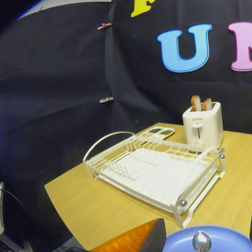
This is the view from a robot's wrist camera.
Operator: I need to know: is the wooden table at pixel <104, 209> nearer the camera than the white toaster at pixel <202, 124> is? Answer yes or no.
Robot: yes
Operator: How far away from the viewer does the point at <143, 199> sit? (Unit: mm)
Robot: 382
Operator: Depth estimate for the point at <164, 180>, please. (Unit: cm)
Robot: 46.2
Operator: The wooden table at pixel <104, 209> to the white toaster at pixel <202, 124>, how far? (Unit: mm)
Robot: 432
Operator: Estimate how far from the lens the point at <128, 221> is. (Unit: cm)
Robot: 35.2
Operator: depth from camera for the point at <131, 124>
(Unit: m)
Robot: 1.279
